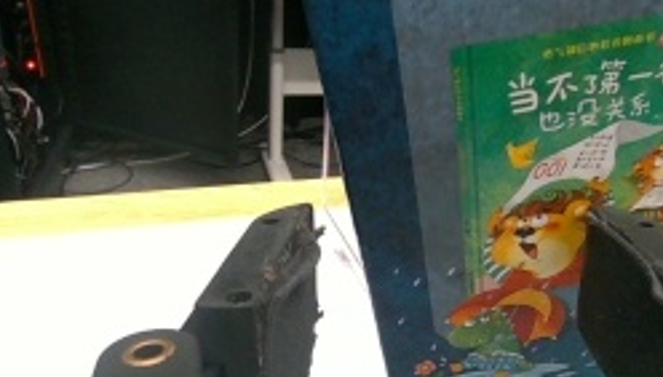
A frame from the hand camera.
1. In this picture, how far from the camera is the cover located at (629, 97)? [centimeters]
11.5cm.
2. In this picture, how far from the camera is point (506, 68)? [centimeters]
11.2cm.
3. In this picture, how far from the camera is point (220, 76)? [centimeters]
155.8cm.
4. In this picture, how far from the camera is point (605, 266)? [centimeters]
8.8cm.
